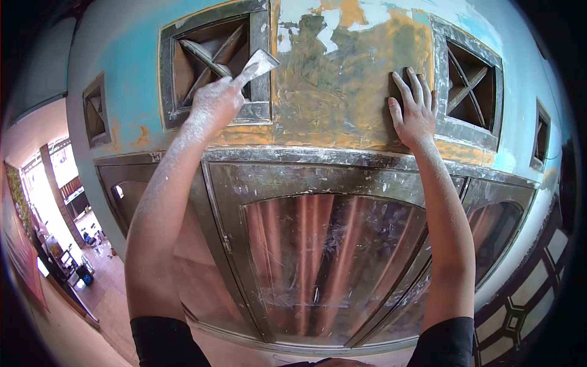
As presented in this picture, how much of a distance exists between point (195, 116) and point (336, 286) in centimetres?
100.5

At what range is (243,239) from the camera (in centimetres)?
57.3

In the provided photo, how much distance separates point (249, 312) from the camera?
0.866m

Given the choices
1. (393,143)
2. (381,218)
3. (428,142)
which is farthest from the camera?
(381,218)

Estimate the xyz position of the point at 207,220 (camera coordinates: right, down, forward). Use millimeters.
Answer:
(-252, 108, 561)

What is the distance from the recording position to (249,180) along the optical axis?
468 millimetres

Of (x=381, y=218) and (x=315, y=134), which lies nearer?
(x=315, y=134)

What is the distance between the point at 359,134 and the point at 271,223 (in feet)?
1.908

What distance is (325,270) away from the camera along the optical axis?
850 millimetres

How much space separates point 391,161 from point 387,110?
117 mm

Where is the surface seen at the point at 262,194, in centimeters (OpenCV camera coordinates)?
(-6.3, 2.1, 48.4)

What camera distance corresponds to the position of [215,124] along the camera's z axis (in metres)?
0.290

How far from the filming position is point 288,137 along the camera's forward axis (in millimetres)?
393

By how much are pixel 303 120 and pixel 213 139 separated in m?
0.215

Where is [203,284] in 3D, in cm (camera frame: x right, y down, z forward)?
(-66.5, 78.5, 125.0)

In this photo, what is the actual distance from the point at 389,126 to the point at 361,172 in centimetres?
12.8

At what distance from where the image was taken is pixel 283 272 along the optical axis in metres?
1.012

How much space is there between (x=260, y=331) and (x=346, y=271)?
76.9 centimetres

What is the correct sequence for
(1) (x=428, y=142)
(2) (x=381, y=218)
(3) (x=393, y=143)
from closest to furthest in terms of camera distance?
1. (1) (x=428, y=142)
2. (3) (x=393, y=143)
3. (2) (x=381, y=218)

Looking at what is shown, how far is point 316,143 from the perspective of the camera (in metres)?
0.389

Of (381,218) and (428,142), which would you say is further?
(381,218)

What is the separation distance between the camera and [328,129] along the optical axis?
0.369 m
